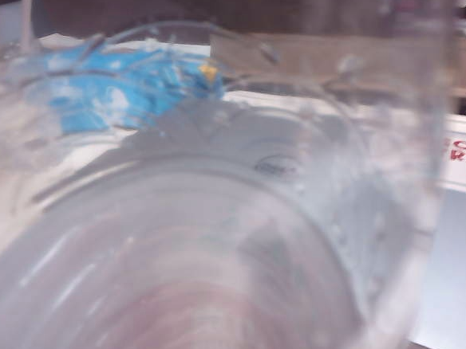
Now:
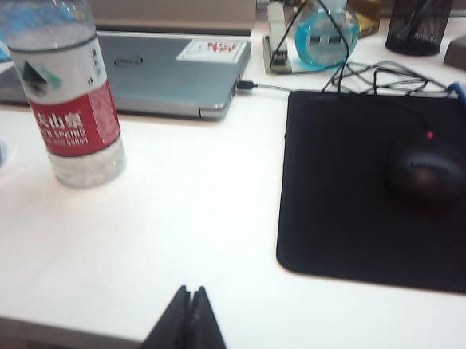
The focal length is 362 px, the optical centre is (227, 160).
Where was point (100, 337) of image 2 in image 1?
out of view
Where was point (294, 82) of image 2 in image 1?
out of view
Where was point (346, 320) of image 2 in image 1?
out of view
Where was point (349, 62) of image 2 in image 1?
out of view
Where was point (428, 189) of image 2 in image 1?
out of view
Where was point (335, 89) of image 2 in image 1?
out of view
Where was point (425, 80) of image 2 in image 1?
out of view
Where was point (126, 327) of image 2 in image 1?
out of view
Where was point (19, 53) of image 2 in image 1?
out of view
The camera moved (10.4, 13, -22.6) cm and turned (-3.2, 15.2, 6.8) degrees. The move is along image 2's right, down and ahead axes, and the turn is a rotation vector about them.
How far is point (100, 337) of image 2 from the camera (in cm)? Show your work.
Match in image 1: out of view, so can't triangulate
Depth by eye ≈ 22.0 cm
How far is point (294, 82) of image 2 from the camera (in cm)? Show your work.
Match in image 1: out of view, so can't triangulate
Depth by eye ≈ 50.1 cm
